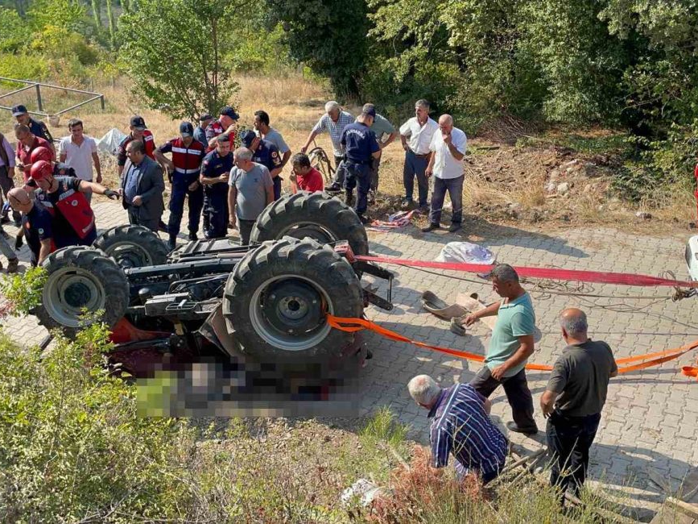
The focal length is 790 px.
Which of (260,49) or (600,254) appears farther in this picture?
(260,49)

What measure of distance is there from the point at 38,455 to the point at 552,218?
26.3 feet

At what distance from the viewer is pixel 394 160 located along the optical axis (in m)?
14.0

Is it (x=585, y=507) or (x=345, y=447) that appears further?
(x=345, y=447)

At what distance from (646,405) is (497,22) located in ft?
31.6

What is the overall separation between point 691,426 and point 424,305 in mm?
2884

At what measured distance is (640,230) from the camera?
10245 mm

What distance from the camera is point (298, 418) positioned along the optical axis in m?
6.22

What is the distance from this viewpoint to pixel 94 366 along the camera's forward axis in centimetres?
512

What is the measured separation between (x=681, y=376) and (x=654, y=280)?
0.85m

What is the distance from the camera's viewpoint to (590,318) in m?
7.92

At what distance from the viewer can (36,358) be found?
5.15 metres

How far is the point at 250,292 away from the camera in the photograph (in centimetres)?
617

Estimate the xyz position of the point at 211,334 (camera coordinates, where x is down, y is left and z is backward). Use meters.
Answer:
(0.57, 1.09, -6.27)

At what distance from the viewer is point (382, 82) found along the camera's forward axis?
58.2 ft

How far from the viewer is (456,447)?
15.1 ft

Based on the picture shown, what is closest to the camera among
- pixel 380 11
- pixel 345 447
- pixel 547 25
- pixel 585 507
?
pixel 585 507

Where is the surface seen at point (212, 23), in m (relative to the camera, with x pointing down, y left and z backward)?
(-4.38, 2.51, -14.64)

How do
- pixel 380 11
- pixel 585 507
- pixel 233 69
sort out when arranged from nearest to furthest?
pixel 585 507, pixel 380 11, pixel 233 69

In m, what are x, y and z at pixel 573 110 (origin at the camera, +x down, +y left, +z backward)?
(-2.43, -3.62, -12.75)

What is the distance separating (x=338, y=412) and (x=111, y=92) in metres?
19.9

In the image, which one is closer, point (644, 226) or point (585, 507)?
point (585, 507)

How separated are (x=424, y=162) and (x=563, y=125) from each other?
518 cm
